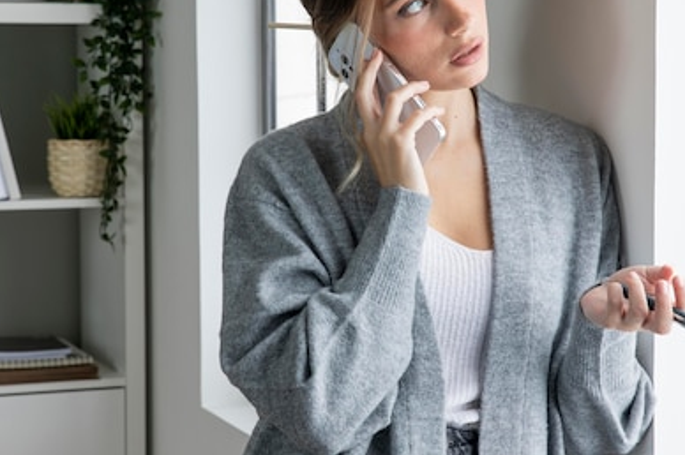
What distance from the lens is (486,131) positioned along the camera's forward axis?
5.57 ft

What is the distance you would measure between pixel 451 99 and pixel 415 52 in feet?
0.31

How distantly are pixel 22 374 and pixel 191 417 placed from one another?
442mm

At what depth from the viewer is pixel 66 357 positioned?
3.27 metres

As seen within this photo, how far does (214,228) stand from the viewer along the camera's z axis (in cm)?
288

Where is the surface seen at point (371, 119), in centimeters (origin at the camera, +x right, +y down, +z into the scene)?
(3, -11, 163)

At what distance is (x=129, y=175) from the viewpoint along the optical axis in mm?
3212

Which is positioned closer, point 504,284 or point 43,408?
point 504,284

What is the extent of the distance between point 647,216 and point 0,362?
1.91 metres

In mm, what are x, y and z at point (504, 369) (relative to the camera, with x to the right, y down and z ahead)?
(172, 151, 1642)

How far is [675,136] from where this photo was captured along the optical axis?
1629mm

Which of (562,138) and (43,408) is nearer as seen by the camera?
(562,138)

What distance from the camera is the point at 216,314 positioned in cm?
289

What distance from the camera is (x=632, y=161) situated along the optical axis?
1.67 m

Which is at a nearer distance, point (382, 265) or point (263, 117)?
point (382, 265)

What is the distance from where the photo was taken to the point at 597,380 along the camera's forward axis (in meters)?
1.59

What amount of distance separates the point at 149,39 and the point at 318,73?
19.5 inches

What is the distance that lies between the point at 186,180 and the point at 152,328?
1.37 feet

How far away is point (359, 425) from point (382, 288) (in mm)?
143

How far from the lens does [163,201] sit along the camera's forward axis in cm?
310

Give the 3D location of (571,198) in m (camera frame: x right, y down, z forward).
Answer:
(0.25, -0.03, 1.68)
